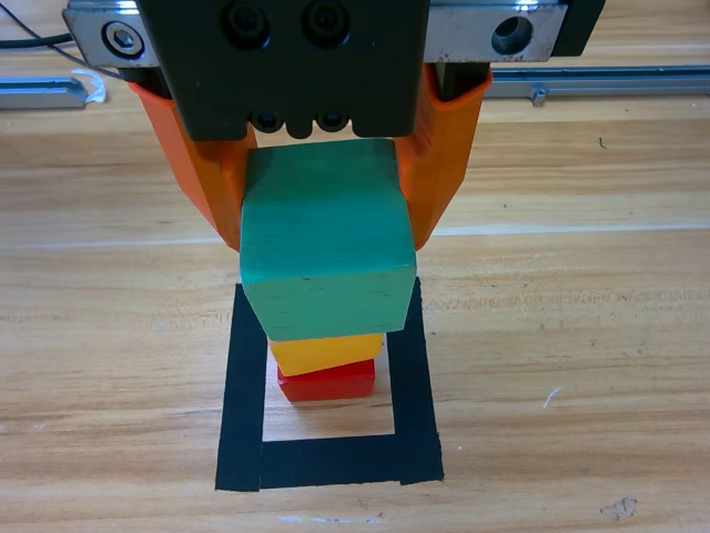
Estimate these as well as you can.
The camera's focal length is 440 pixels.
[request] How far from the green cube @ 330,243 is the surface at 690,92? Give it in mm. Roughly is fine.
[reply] 349 mm.
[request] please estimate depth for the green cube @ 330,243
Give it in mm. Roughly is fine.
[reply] 110 mm.
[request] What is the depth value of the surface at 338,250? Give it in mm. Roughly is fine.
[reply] 109 mm.
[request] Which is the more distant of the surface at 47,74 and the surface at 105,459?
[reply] The surface at 47,74.
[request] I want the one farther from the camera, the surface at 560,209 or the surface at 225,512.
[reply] The surface at 560,209.
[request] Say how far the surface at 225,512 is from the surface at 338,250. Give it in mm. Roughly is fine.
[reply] 147 mm.
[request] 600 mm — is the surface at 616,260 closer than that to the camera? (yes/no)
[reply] Yes.
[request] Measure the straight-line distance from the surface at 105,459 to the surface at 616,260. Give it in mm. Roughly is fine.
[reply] 287 mm.
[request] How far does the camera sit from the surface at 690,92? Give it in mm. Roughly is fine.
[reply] 318 mm.
